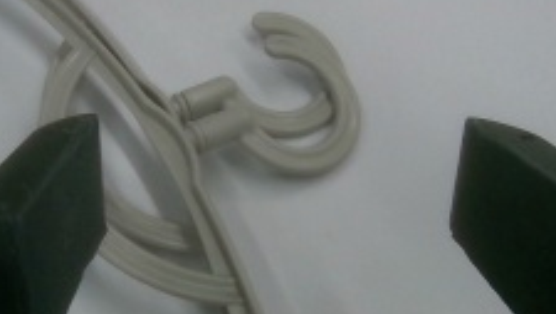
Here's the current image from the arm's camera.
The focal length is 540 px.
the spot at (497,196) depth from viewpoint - 3.6 in
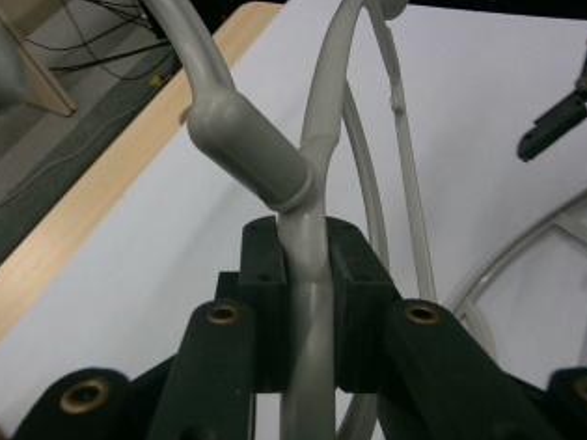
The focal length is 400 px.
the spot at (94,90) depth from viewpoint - 62.5 in
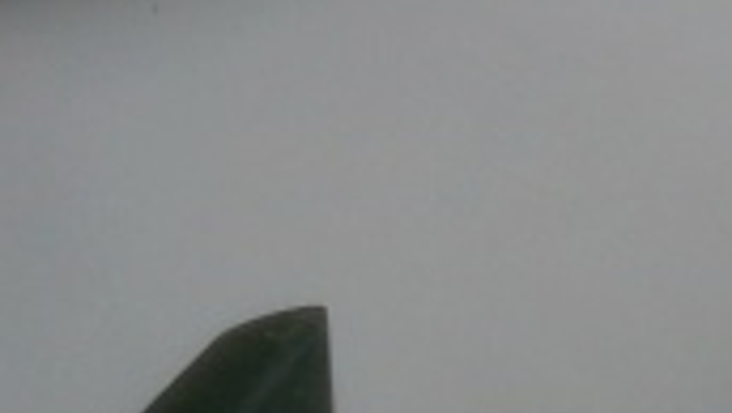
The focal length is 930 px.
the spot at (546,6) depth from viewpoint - 13.8 in
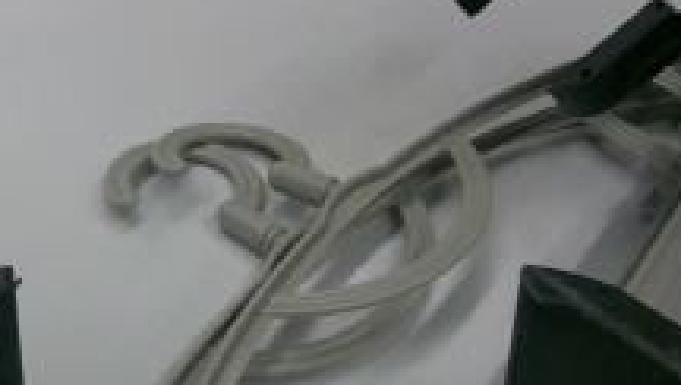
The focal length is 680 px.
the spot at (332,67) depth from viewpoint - 14.6 in
